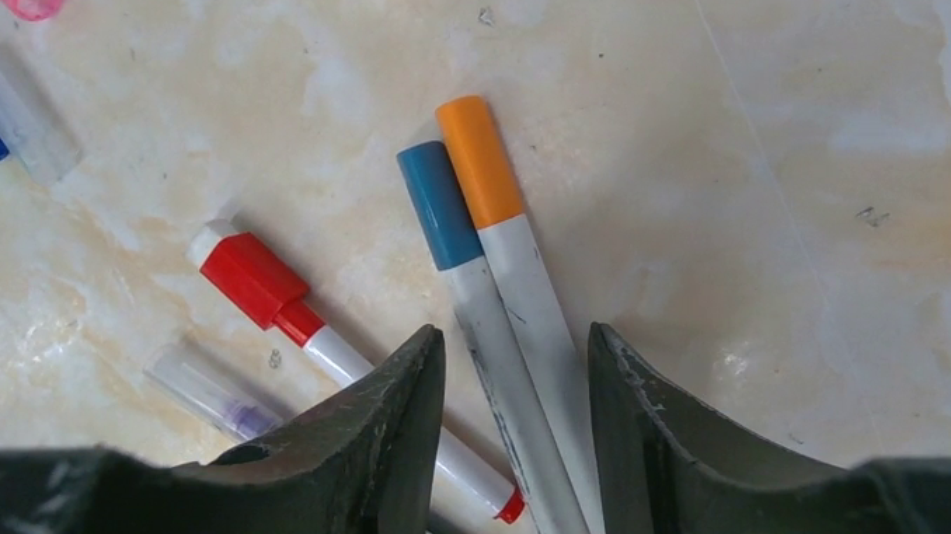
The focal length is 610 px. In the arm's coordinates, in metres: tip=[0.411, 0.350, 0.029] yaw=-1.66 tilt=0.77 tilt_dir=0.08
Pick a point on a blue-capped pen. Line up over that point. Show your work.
Blue-capped pen: pixel (479, 321)
Spot straight below the gripper: (517, 338)
Error right in the image ≈ -0.009 m
Error up in the image ≈ 0.004 m
Image right, in the arm's axes = (cos(yaw), sin(yaw)) = (cos(-1.66), sin(-1.66)) = (-0.089, -0.996)
Image up, in the arm's axes = (-sin(yaw), cos(yaw)) = (0.996, -0.089)
Move = error right × image right + error up × image up = -0.009 × (-0.089, -0.996) + 0.004 × (0.996, -0.089) = (0.005, 0.009) m
Goal = tip + move = (0.411, 0.350) + (0.005, 0.009) = (0.416, 0.359) m
Length of the move = √(0.005² + 0.009²) = 0.010 m
Lined up already (within 0.02 m)? 0.010 < 0.02, so yes
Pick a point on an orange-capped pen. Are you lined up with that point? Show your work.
Orange-capped pen: pixel (521, 279)
Spot straight below the gripper: (517, 338)
Error right in the image ≈ 0.001 m
Error up in the image ≈ 0.014 m
Image right, in the arm's axes = (cos(yaw), sin(yaw)) = (cos(-1.66), sin(-1.66)) = (-0.089, -0.996)
Image up, in the arm's axes = (-sin(yaw), cos(yaw)) = (0.996, -0.089)
Move = error right × image right + error up × image up = 0.001 × (-0.089, -0.996) + 0.014 × (0.996, -0.089) = (0.014, -0.002) m
Goal = tip + move = (0.411, 0.350) + (0.014, -0.002) = (0.425, 0.348) m
Length of the move = √(0.014² + (-0.002)²) = 0.014 m
Lined up (within 0.02 m)? 0.014 < 0.02, so yes
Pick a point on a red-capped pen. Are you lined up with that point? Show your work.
Red-capped pen: pixel (303, 321)
Spot straight below the gripper: (517, 338)
Error right in the image ≈ -0.056 m
Error up in the image ≈ 0.002 m
Image right, in the arm's axes = (cos(yaw), sin(yaw)) = (cos(-1.66), sin(-1.66)) = (-0.089, -0.996)
Image up, in the arm's axes = (-sin(yaw), cos(yaw)) = (0.996, -0.089)
Move = error right × image right + error up × image up = -0.056 × (-0.089, -0.996) + 0.002 × (0.996, -0.089) = (0.007, 0.056) m
Goal = tip + move = (0.411, 0.350) + (0.007, 0.056) = (0.418, 0.406) m
Length of the move = √(0.007² + 0.056²) = 0.056 m
Lined up (within 0.02 m)? 0.056 ≥ 0.02, so no
